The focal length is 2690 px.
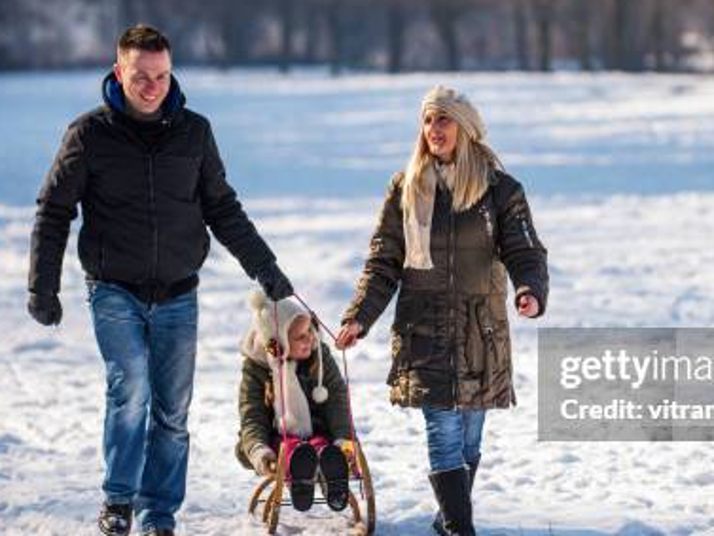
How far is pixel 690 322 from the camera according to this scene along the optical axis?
20064mm

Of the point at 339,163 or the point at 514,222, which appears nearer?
the point at 514,222

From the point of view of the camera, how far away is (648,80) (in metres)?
79.6

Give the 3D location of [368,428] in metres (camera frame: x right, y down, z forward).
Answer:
(0.06, 0.92, 15.29)

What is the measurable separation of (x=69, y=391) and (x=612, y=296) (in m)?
6.36

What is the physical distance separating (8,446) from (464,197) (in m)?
5.07

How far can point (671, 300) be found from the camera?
21875mm

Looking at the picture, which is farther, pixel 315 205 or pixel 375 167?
pixel 375 167

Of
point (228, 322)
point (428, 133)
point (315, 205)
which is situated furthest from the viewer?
point (315, 205)

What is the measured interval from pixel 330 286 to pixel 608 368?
6747mm

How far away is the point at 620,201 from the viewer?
35.5m

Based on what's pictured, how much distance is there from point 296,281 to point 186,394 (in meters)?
13.6

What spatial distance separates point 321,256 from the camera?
27.6 m

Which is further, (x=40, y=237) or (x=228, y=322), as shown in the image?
(x=228, y=322)

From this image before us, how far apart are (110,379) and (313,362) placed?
43.6 inches

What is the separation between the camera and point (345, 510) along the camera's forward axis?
12160 mm

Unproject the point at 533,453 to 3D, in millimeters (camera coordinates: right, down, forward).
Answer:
(922, 971, 14054)

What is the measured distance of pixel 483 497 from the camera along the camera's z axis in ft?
40.9

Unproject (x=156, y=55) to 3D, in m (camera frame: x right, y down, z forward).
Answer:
(-0.78, -0.82, 10.44)

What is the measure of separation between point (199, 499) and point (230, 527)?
0.97 m

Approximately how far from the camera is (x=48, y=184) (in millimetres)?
10639

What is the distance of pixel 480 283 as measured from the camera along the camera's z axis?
10.5m

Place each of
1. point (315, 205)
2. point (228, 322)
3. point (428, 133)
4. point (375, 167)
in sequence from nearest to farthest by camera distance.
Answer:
point (428, 133)
point (228, 322)
point (315, 205)
point (375, 167)
